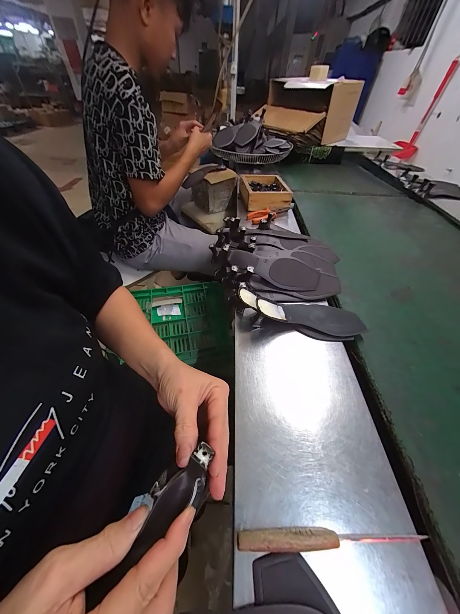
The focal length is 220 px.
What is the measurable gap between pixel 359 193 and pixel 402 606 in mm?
1207

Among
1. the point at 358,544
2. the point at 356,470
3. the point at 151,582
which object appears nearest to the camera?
the point at 151,582

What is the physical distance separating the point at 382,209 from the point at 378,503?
0.957m

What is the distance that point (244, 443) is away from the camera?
0.288 metres

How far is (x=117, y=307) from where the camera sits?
33.7cm

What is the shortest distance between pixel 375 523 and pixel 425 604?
0.058 meters

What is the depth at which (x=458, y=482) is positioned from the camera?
0.931 ft

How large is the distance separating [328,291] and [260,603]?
45.2 centimetres

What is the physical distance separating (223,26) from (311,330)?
6.294ft

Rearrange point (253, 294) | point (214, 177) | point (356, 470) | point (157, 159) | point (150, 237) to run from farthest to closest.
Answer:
1. point (214, 177)
2. point (150, 237)
3. point (157, 159)
4. point (253, 294)
5. point (356, 470)

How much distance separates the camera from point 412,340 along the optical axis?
0.435 metres

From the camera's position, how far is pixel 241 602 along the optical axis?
20.4 centimetres

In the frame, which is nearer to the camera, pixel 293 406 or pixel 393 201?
pixel 293 406

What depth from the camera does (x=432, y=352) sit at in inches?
16.57

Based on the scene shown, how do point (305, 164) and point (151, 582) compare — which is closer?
point (151, 582)

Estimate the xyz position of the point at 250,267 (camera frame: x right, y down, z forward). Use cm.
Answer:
(4.1, -8.1, 45.0)

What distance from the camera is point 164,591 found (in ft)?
0.500

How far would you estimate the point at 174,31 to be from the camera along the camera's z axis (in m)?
0.608

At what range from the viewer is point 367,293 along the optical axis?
0.518m

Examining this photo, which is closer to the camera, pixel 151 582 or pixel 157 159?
pixel 151 582

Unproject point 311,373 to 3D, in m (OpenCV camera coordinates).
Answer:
(0.133, 0.109, 0.357)

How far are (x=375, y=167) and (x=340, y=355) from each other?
1390mm

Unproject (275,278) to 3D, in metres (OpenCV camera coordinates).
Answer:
(0.098, -0.061, 0.467)
